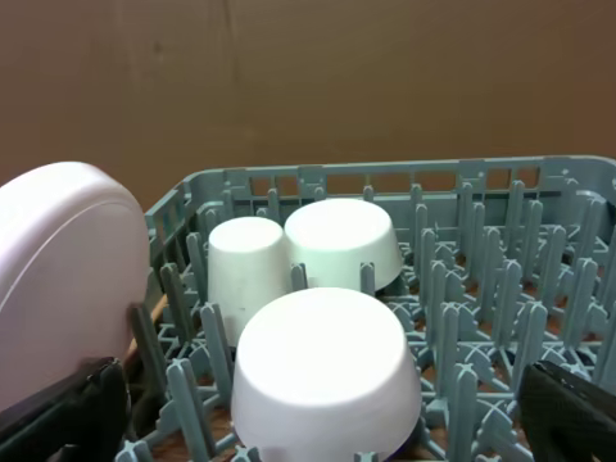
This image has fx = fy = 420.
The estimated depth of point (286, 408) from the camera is 20.5 cm.
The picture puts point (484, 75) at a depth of 52.0 cm.
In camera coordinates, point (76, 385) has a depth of 7.9 cm.
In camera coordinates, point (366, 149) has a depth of 57.8 cm.
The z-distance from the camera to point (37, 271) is 17.6 cm.
